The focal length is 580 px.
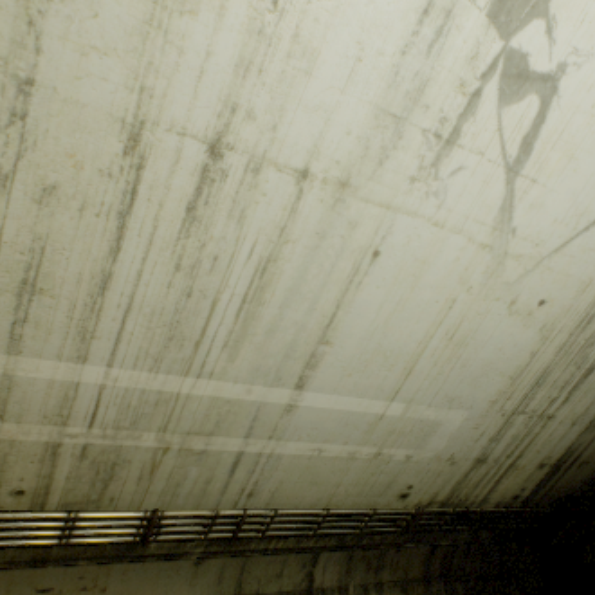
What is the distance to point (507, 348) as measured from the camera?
3.93 metres

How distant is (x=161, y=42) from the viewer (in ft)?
7.55

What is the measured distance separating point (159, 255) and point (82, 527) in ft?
6.23

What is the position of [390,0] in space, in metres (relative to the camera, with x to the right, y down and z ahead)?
(0.39, -1.19, 2.47)

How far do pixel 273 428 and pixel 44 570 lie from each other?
173 cm

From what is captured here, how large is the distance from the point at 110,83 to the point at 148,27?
0.25 meters

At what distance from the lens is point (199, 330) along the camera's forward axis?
3048 millimetres

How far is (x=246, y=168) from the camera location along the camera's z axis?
8.72 ft

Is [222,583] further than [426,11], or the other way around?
[222,583]

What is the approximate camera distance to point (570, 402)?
4.58 metres

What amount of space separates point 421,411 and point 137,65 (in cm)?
280

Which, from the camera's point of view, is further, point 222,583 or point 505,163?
point 222,583

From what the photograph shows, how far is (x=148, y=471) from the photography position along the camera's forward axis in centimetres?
349

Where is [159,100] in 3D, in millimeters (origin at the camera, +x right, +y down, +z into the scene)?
(-527, -755, 2406)

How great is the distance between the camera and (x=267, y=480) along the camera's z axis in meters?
3.89

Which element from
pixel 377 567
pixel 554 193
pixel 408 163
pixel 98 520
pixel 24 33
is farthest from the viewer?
pixel 377 567

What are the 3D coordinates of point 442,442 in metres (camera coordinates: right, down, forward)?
(1.13, 1.14, 4.30)

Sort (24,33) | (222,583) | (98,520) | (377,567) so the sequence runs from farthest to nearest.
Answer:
(377,567)
(222,583)
(98,520)
(24,33)

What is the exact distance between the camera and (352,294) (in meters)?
3.23

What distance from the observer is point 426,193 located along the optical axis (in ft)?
9.92

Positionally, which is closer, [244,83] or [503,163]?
[244,83]

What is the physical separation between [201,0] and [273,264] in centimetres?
117

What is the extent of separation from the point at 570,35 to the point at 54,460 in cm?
342
